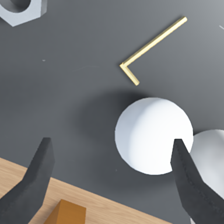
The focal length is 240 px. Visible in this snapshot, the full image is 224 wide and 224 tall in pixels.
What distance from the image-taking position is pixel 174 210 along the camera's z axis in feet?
1.059

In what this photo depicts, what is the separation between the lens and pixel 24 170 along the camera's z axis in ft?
4.999

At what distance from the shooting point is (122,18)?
0.194 metres

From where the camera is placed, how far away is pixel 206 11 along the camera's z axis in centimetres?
19.3

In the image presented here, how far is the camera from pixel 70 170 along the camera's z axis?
283mm

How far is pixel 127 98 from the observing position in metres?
0.233

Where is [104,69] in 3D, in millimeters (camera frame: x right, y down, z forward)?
(-7, -38, 217)

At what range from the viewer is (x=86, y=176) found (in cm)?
28.8

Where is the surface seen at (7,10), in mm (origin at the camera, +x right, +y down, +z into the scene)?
(-74, -72, 171)

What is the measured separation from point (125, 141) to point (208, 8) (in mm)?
123

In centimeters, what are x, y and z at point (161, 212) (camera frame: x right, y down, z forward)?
(6.7, 13.5, 32.5)

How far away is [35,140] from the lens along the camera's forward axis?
259 millimetres

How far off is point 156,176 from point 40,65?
0.182 m

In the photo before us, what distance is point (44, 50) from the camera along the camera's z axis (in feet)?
0.679
